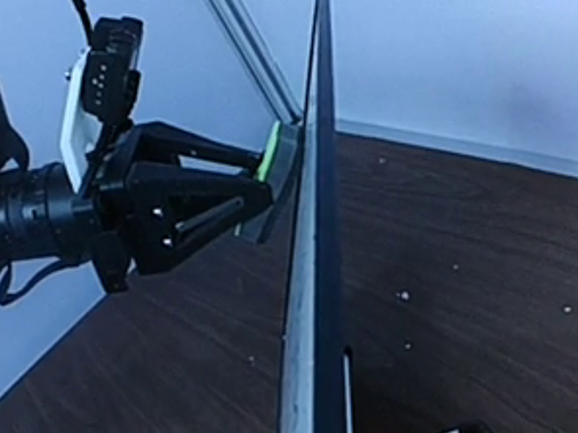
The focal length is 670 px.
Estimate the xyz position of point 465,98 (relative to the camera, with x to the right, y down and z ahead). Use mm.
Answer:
(173, -117, 636)

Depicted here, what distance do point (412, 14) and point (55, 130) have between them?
42.9 centimetres

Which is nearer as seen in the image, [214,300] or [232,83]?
[214,300]

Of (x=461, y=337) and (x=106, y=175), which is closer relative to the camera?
(x=106, y=175)

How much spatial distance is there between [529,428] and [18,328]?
2.030 ft

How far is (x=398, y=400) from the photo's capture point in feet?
1.496

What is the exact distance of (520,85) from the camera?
0.565m

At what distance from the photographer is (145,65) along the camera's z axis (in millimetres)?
810

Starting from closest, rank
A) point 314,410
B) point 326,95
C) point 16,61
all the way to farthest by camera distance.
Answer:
point 314,410
point 326,95
point 16,61

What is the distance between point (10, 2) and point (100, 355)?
1.345ft

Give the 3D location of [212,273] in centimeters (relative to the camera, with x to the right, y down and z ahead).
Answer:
(-8.1, 6.0, 69.8)

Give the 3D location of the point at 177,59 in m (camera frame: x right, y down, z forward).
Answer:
(-0.143, -0.201, 0.832)

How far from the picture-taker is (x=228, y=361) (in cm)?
57.9

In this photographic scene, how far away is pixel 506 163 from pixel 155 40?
458 millimetres

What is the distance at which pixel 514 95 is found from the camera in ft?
1.902

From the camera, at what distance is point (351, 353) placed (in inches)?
20.11

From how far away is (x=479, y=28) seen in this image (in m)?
0.558

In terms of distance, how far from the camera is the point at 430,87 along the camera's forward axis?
666mm

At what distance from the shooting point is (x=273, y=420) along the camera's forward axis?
496 mm

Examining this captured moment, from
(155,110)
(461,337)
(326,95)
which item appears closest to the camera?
(326,95)

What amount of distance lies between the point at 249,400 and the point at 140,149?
24.2cm

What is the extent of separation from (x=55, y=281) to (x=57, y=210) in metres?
0.453

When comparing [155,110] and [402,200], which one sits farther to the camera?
[155,110]
